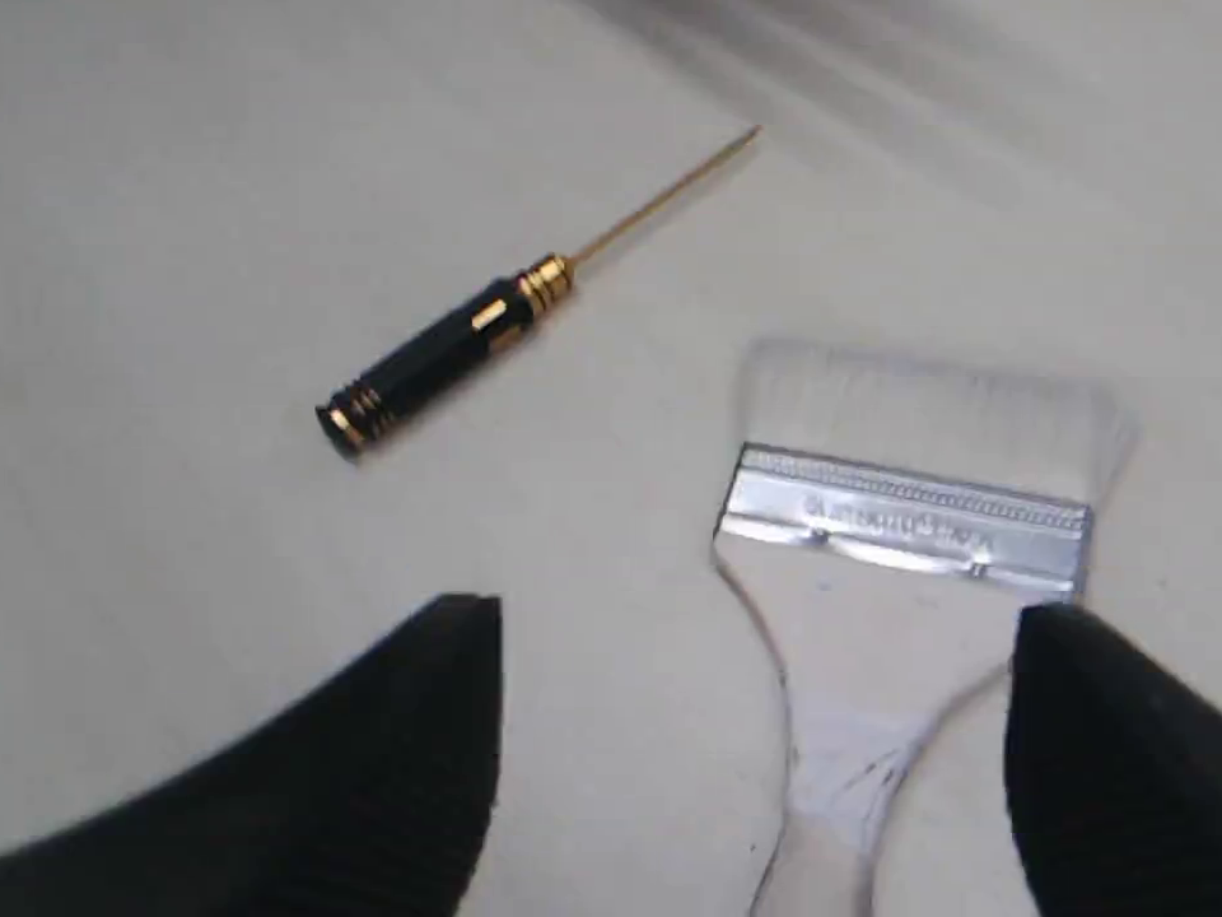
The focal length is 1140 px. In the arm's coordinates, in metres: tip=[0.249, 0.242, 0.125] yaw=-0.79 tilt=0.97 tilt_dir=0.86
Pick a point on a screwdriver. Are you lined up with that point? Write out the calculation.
Screwdriver: at (457, 344)
Where the gripper would land, going straight down: below the image
Gap right in the image ≈ -0.101 m
Gap up in the image ≈ 0.159 m
Image right, in the arm's axes = (cos(yaw), sin(yaw)) = (cos(-0.79), sin(-0.79)) = (0.704, -0.710)
Image up, in the arm's axes = (-sin(yaw), cos(yaw)) = (0.710, 0.704)
Move = gap right × image right + gap up × image up = -0.101 × (0.704, -0.710) + 0.159 × (0.710, 0.704) = (0.042, 0.184) m
New position = tip + move = (0.249, 0.242) + (0.042, 0.184) = (0.291, 0.426) m
Distance to move = √(0.042² + 0.184²) = 0.189 m
Lined up (within 0.02 m)? 0.189 ≥ 0.02, so no
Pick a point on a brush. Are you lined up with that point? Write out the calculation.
Brush: at (903, 516)
Where the gripper would land, going straight down: below the image
Gap right in the image ≈ 0.024 m
Gap up in the image ≈ 0.104 m
Image right, in the arm's axes = (cos(yaw), sin(yaw)) = (cos(-0.79), sin(-0.79)) = (0.704, -0.710)
Image up, in the arm's axes = (-sin(yaw), cos(yaw)) = (0.710, 0.704)
Move = gap right × image right + gap up × image up = 0.024 × (0.704, -0.710) + 0.104 × (0.710, 0.704) = (0.091, 0.056) m
New position = tip + move = (0.249, 0.242) + (0.091, 0.056) = (0.340, 0.298) m
Distance to move = √(0.091² + 0.056²) = 0.107 m
Lined up (within 0.02 m)? 0.107 ≥ 0.02, so no
